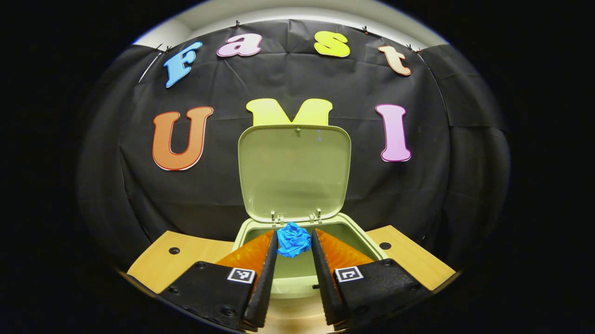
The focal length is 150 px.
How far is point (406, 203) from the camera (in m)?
0.58
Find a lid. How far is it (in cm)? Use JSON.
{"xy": [294, 157], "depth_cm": 24.2}
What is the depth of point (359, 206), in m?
0.64
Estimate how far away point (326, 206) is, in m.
0.27
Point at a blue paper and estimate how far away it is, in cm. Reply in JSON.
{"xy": [294, 238], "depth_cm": 12.8}
